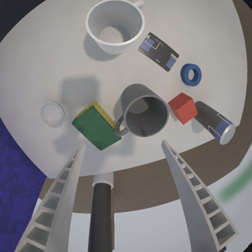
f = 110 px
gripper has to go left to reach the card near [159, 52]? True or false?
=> False.
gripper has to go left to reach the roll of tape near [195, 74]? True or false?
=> False.
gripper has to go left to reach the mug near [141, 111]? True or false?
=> False.
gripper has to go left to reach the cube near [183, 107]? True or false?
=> False.
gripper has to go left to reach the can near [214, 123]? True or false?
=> False.
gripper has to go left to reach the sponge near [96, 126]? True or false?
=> True.
